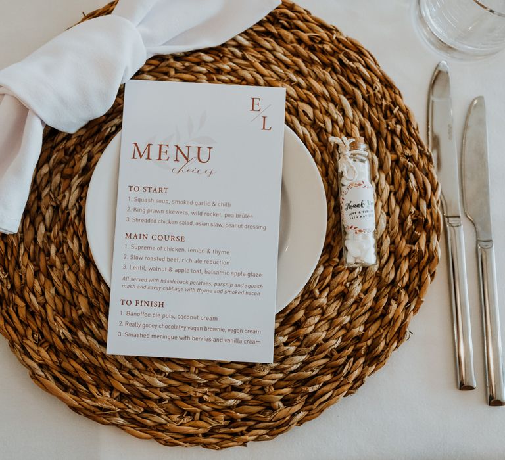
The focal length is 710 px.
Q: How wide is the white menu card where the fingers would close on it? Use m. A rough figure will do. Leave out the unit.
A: 0.12
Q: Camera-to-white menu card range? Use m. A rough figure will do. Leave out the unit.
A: 0.52
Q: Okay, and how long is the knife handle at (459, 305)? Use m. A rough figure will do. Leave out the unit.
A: 0.13
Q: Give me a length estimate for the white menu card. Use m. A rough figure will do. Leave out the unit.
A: 0.20
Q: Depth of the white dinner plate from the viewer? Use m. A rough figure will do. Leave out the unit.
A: 0.52
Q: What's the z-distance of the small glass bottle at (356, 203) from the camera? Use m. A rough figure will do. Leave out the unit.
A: 0.50
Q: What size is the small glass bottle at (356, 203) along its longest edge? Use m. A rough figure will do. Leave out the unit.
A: 0.09
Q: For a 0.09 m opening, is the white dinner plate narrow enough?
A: nope
